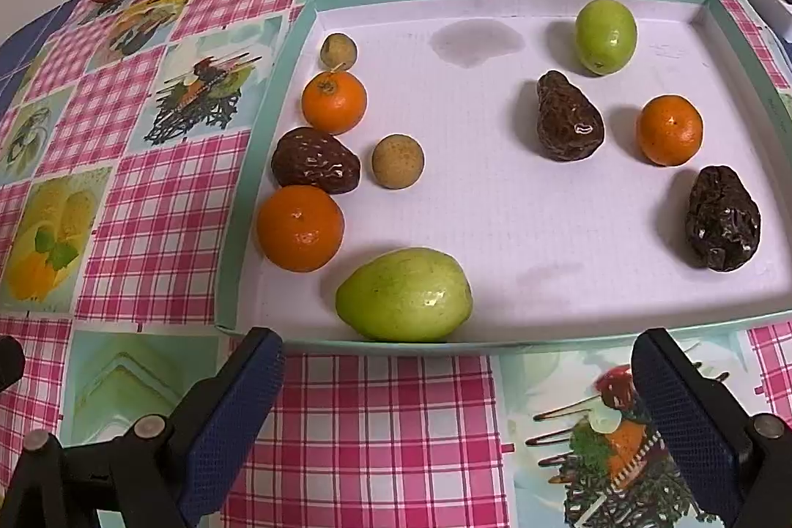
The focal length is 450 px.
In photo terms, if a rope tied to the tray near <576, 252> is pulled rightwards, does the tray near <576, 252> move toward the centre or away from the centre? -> Away from the centre
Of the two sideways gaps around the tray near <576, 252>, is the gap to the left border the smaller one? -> No
